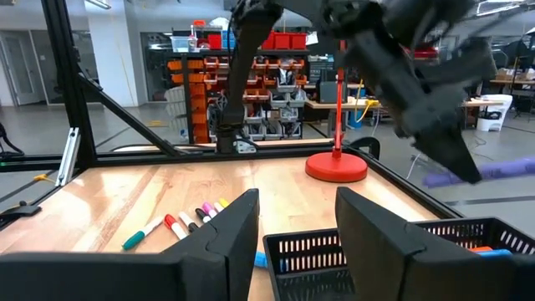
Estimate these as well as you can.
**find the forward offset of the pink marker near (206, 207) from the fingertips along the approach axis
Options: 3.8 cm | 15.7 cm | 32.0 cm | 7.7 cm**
32.0 cm

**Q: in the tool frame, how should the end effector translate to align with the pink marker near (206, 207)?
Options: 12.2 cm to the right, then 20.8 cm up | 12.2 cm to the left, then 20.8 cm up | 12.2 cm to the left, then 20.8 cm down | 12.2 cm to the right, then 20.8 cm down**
12.2 cm to the left, then 20.8 cm down

